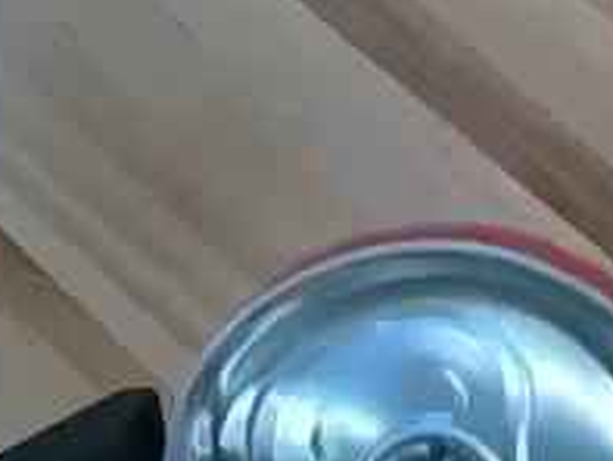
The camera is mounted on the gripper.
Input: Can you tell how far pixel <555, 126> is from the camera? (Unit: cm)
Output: 23.1
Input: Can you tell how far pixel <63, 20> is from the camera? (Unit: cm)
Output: 26.5
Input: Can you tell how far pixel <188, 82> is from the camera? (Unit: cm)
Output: 25.4
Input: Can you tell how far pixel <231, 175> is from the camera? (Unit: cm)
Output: 24.6
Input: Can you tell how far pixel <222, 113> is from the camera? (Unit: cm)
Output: 25.0
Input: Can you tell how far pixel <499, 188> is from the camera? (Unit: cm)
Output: 23.0
